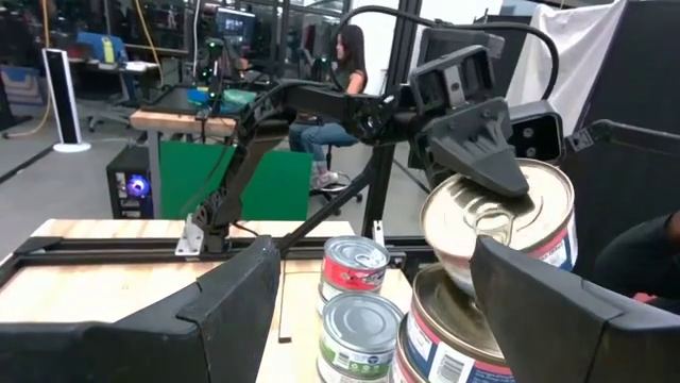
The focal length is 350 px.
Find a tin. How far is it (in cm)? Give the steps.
Pixel: (355, 259)
Edge pixels: (323, 262), (387, 265)
Apparent span = sqrt((387 - 323)^2 + (265 - 262)^2) = 64 px
Physical span ≈ 8.3 cm
Depth = focal length * physical span / apparent span = 350 * 8.3 / 64 = 45.4 cm
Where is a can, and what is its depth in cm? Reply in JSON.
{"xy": [465, 212], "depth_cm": 20.5}
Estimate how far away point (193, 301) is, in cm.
6.5
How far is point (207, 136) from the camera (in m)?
1.943
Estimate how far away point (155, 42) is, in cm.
417.2
